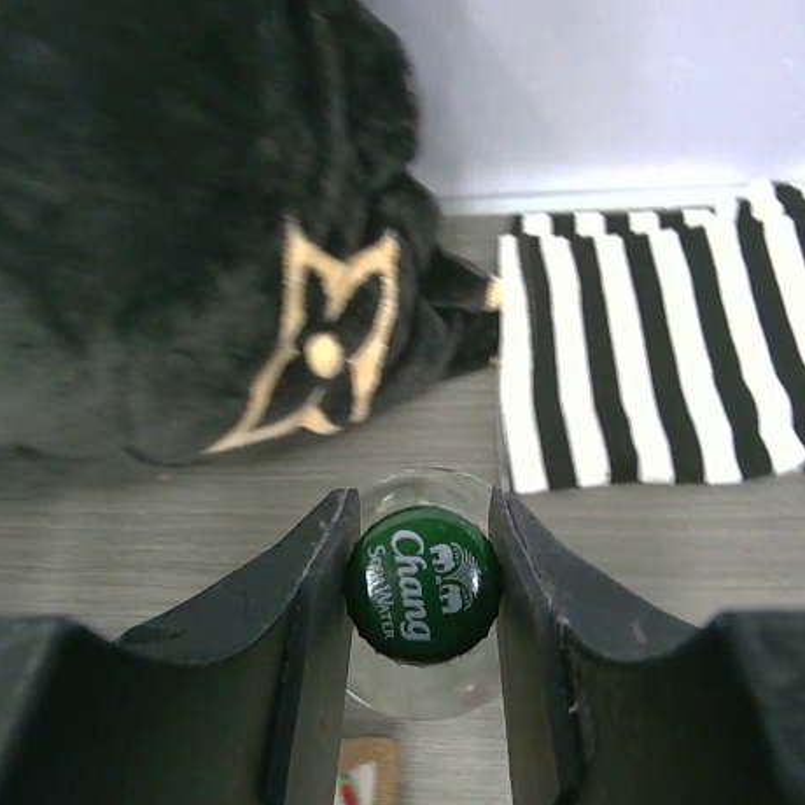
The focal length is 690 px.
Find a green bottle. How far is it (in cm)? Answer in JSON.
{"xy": [420, 573], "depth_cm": 11.6}
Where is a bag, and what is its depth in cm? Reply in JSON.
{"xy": [165, 258], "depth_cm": 28.8}
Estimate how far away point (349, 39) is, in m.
0.314
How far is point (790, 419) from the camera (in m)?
0.408
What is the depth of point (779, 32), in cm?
38.8
